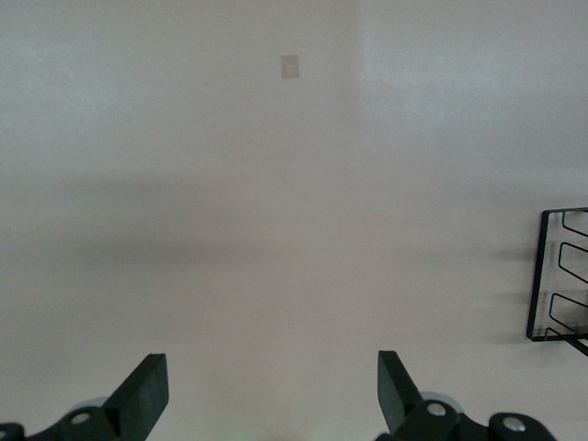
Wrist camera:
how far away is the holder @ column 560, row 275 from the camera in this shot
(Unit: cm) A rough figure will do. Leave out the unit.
57
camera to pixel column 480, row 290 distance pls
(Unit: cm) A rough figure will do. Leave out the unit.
58
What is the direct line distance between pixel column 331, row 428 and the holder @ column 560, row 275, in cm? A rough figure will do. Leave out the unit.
47
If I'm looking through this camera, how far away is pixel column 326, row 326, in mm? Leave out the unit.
586
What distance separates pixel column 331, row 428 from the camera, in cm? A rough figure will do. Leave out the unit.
64
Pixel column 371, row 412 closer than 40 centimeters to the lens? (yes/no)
no
